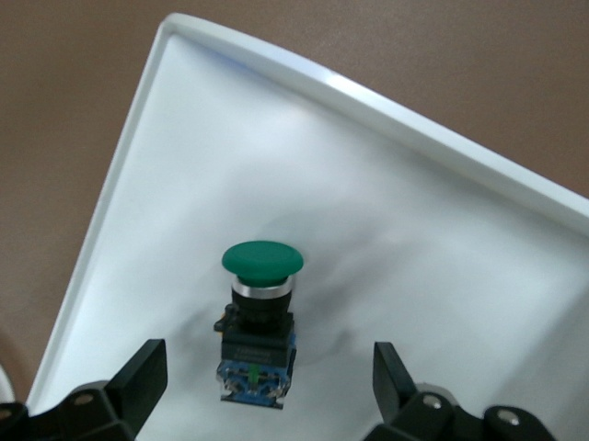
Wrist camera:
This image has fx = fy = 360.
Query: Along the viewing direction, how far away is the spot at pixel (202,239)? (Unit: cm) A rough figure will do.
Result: about 19 cm
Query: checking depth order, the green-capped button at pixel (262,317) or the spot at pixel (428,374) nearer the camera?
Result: the green-capped button at pixel (262,317)
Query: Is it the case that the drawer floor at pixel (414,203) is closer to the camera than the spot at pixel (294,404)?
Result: yes
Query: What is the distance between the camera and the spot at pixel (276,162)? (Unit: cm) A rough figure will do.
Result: about 18 cm
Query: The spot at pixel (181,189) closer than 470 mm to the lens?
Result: yes
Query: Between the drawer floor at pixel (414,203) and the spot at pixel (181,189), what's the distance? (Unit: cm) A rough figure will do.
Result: about 12 cm
